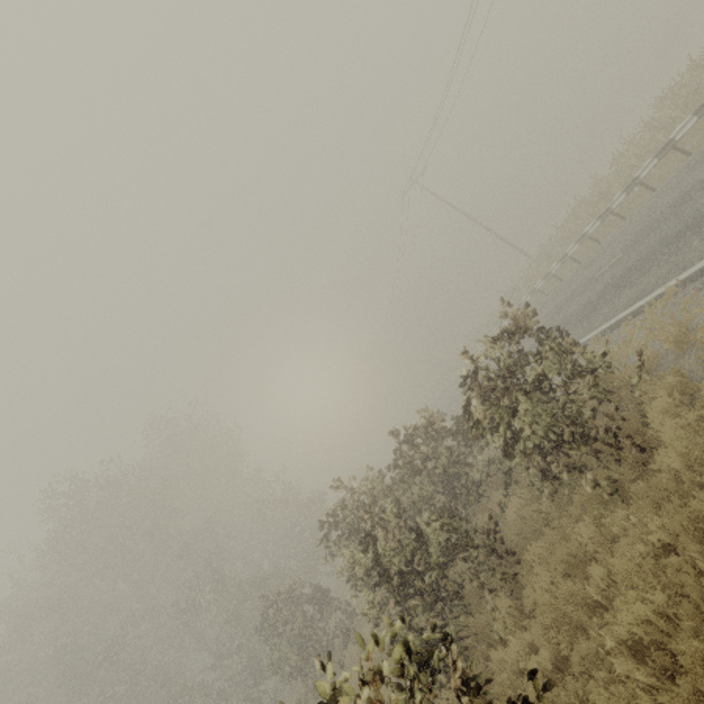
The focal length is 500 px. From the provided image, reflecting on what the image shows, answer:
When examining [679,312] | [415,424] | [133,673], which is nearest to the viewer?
[679,312]

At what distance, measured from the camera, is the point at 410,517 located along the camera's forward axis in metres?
13.3

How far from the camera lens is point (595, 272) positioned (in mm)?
18550

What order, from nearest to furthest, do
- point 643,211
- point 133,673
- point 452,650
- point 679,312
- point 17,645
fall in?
point 452,650
point 679,312
point 643,211
point 133,673
point 17,645

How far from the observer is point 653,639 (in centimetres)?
544

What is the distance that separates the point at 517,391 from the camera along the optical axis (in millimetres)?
8606

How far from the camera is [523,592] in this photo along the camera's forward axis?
8574mm

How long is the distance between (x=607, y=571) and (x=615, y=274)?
1093 centimetres

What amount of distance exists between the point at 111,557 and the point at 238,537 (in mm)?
11297

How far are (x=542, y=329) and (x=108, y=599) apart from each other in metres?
28.8

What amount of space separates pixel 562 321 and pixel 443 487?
885cm

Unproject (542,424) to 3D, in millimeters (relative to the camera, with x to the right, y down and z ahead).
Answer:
(2772, 1021, 7789)

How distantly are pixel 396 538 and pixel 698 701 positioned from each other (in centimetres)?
511

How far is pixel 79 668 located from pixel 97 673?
96 centimetres

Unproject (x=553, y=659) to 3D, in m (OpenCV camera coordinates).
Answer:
(2.48, 3.81, 6.93)

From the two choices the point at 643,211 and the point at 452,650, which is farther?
the point at 643,211

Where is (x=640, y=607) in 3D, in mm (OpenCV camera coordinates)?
(2777, 2445, 5384)

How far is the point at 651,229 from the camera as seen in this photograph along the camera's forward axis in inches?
579

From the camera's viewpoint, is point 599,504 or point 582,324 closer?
point 599,504

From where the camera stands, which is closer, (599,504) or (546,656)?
(546,656)
